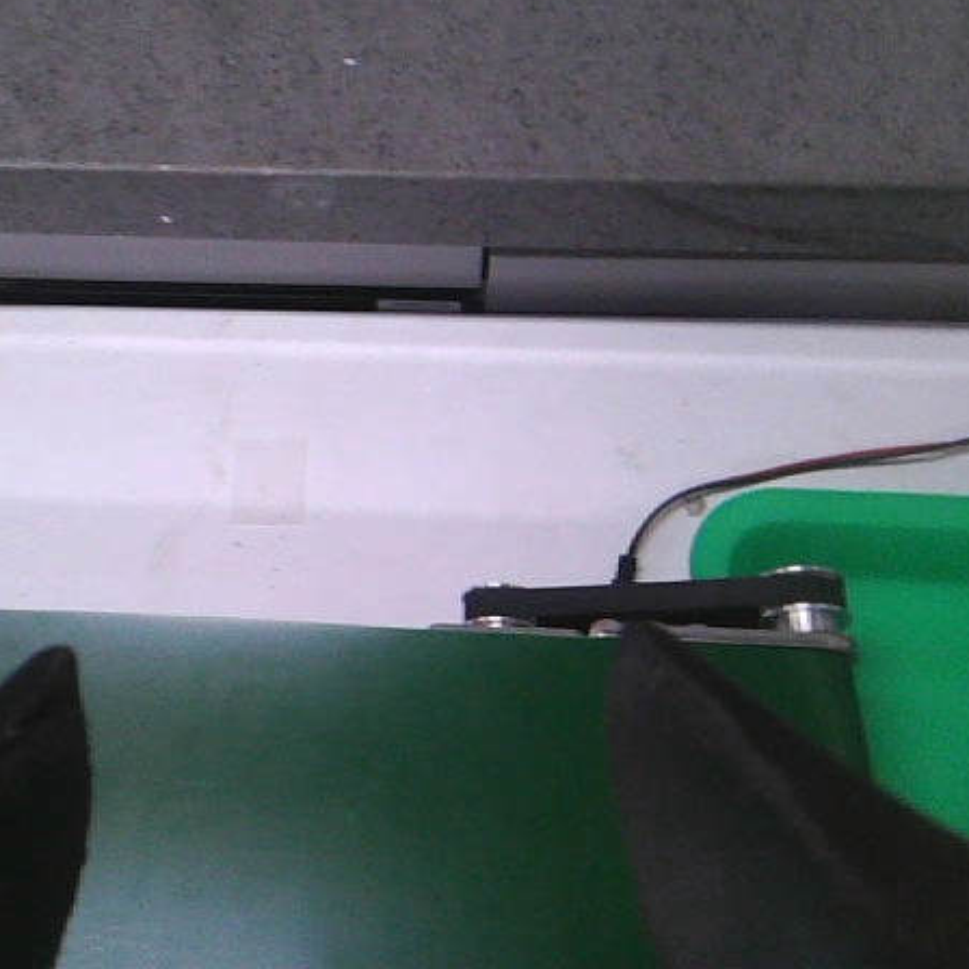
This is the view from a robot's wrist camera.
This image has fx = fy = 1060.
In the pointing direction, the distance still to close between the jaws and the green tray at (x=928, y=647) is 0.226 m.
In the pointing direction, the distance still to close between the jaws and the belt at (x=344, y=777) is 0.154 m.
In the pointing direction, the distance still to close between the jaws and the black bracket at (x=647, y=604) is 0.193 m.
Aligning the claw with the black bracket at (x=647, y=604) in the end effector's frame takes 0.095 m right and 0.099 m down.
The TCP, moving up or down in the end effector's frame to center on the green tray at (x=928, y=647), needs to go 0.136 m down.
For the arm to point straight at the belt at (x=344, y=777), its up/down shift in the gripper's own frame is 0.132 m down.
